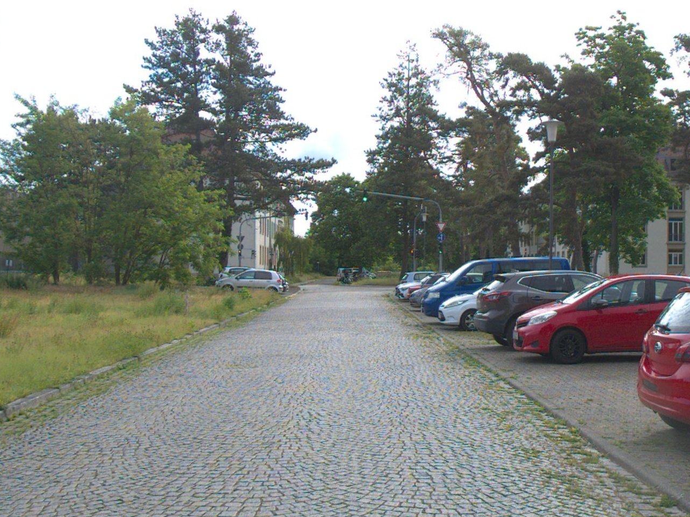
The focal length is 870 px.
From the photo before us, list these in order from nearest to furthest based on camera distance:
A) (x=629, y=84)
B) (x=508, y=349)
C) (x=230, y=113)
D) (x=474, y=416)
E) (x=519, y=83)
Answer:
1. (x=474, y=416)
2. (x=508, y=349)
3. (x=519, y=83)
4. (x=629, y=84)
5. (x=230, y=113)

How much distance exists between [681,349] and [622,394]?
135 inches

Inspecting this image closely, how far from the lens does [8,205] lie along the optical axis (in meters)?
47.4

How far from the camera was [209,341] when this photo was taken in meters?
19.9

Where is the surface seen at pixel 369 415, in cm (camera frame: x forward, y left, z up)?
(919, -26, -159)

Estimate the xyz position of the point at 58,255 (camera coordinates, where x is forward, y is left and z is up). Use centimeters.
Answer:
(4547, 1453, 14)

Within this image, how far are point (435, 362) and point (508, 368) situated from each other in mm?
1352

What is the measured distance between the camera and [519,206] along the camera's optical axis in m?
49.9

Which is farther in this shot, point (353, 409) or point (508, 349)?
point (508, 349)

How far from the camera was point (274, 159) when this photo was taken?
7419 cm

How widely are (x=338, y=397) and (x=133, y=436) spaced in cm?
292

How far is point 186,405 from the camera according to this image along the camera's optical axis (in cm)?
1015

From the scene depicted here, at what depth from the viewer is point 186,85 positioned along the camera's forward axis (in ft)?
221

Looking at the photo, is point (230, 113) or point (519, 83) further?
point (230, 113)

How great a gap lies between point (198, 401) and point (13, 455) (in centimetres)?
303

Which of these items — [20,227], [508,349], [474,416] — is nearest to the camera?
[474,416]

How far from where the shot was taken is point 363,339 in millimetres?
19512

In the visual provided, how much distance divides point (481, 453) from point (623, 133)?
55350mm

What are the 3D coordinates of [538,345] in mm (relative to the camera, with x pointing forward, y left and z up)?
(14809, -3343, -1443)

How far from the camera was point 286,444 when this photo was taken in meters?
7.58

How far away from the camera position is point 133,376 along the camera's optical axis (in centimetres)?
1353

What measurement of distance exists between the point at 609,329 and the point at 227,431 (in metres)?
8.64
